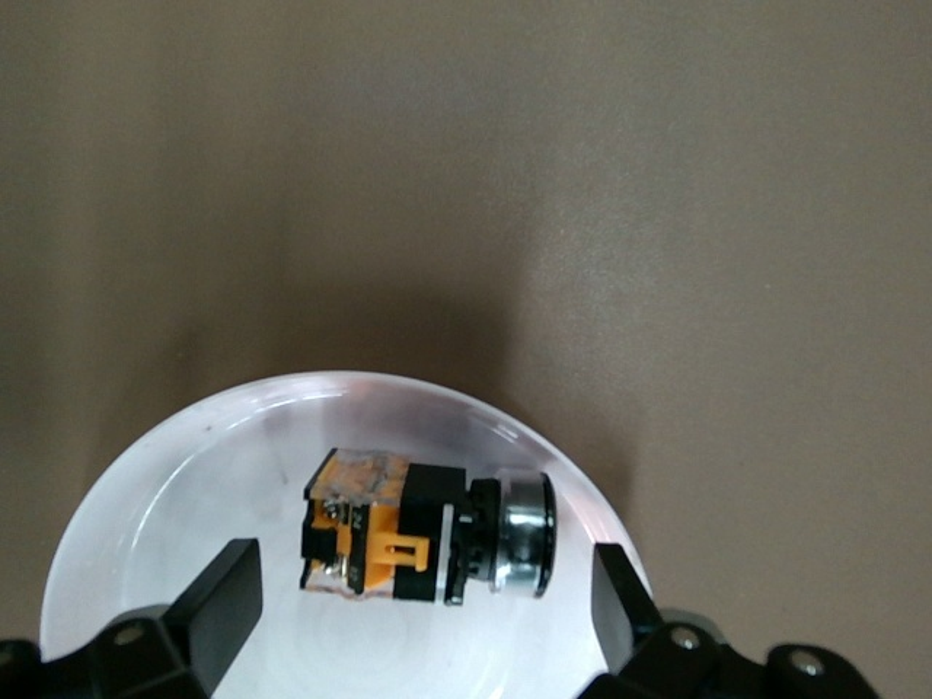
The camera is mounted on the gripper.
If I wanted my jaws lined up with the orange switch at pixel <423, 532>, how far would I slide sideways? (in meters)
0.001 m left.
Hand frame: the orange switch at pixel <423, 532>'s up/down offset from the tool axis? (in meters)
0.018 m up.
